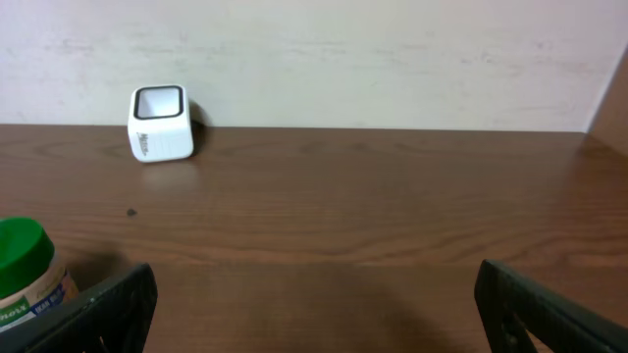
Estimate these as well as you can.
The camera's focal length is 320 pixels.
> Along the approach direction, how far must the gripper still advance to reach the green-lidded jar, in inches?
3.4
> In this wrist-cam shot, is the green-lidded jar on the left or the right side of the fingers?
left
